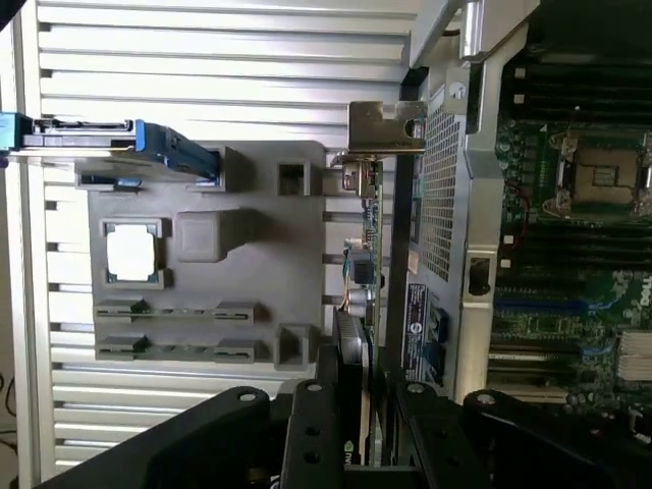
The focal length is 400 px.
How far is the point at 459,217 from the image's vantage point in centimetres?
21.4

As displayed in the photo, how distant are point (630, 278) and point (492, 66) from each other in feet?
0.861

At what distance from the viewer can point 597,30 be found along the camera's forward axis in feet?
0.910

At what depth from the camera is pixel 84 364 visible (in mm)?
399

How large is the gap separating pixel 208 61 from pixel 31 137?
0.191 meters

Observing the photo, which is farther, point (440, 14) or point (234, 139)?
point (234, 139)

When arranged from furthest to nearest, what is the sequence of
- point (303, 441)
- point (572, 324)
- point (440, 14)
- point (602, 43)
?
point (572, 324) → point (602, 43) → point (440, 14) → point (303, 441)

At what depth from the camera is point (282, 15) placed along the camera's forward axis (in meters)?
0.355

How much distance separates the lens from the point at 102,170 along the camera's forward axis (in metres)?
0.296

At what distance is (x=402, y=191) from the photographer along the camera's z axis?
0.351 metres

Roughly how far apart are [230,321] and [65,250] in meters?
0.179

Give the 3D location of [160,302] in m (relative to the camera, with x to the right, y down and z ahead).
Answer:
(-0.157, 0.050, 0.379)

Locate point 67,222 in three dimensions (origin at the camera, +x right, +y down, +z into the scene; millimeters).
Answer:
(-245, -25, 378)

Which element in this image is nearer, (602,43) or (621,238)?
(602,43)

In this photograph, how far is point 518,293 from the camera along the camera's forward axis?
1.169 ft

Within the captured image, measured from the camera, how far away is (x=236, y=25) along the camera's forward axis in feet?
1.173

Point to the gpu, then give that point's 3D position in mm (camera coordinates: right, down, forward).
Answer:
[367, 276], at (16, 11, 154)

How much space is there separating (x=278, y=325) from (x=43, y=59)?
32.6cm
